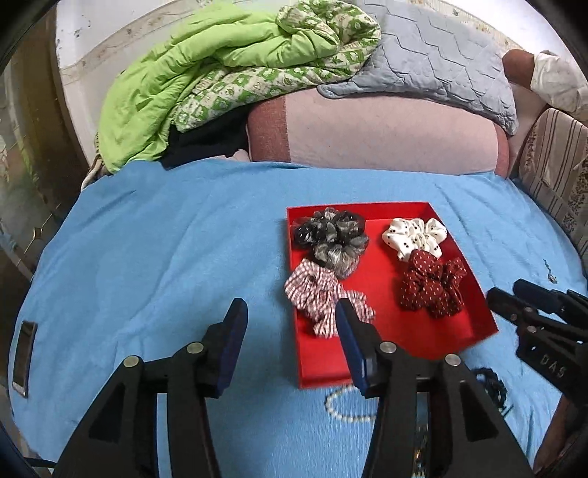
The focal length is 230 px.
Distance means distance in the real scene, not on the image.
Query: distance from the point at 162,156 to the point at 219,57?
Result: 30.0 centimetres
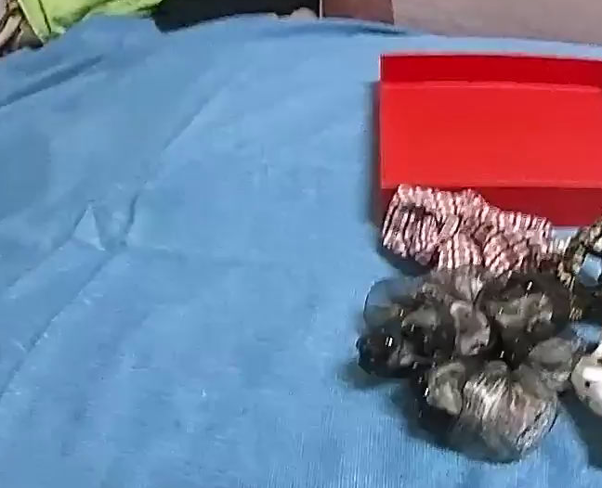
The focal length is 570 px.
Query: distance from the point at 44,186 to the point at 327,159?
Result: 27.7 centimetres
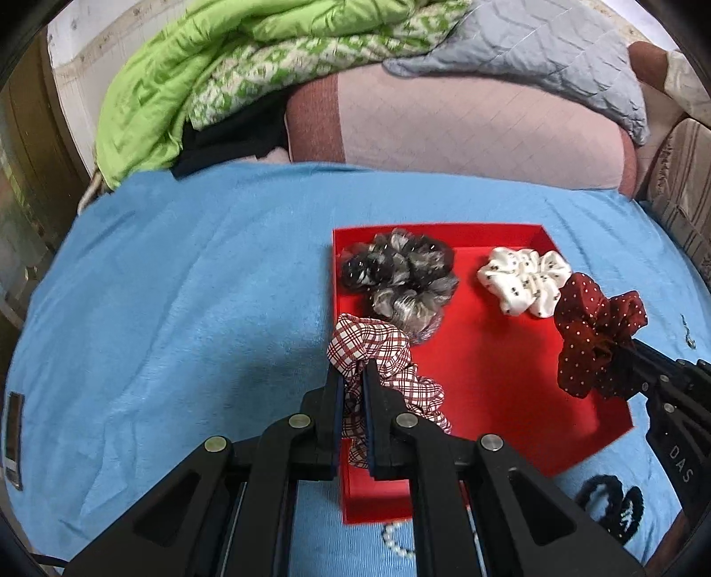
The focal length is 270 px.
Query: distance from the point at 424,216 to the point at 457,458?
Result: 30.1 centimetres
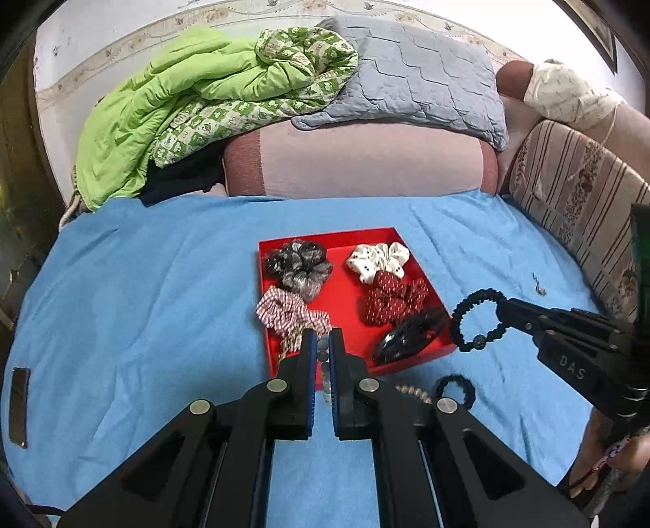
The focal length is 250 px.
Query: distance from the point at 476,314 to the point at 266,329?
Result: 31.4 centimetres
